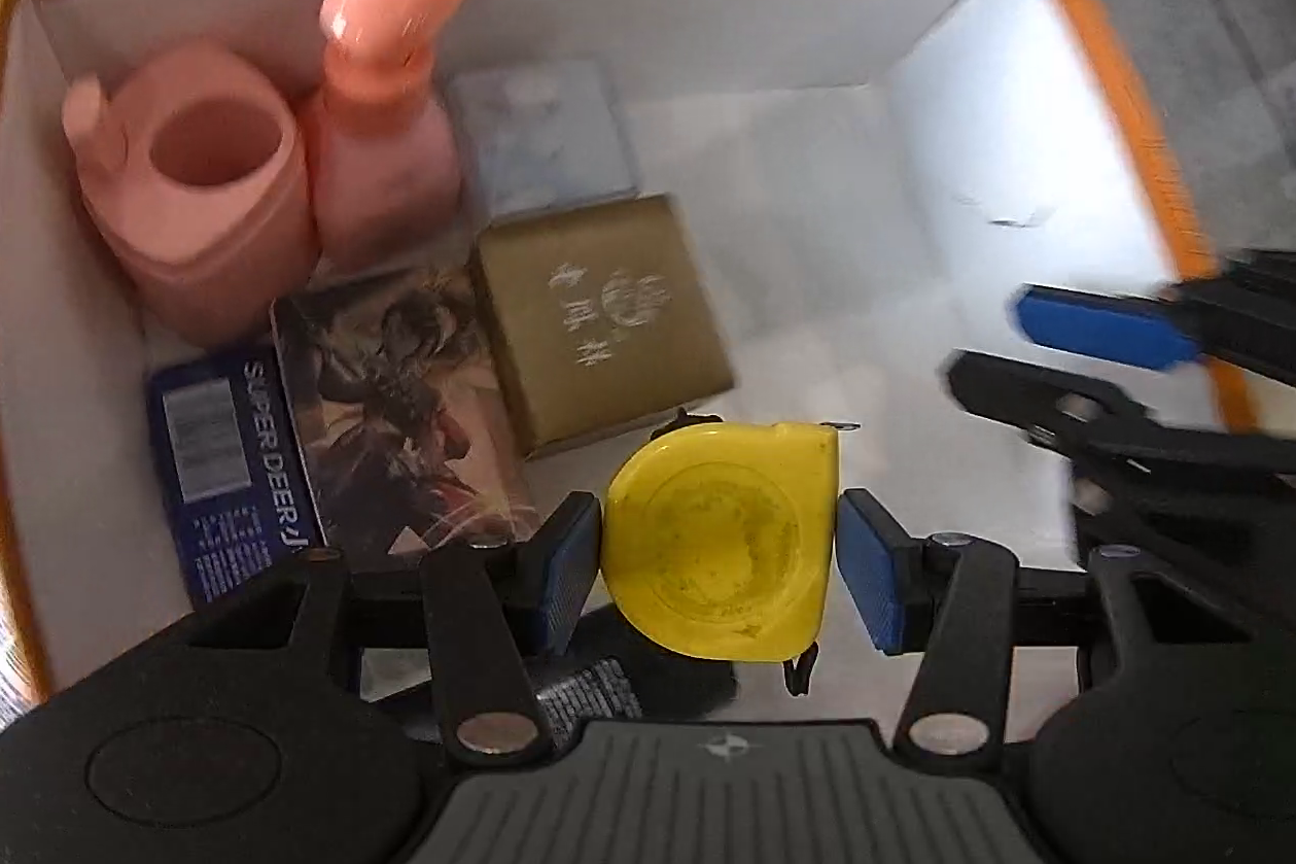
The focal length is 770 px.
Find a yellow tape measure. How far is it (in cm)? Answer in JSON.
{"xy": [724, 543], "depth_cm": 14.0}
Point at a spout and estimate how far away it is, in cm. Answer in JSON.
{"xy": [384, 93], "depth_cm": 14.2}
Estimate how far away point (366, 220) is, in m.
0.17
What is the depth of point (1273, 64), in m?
1.62
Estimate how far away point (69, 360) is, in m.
0.11
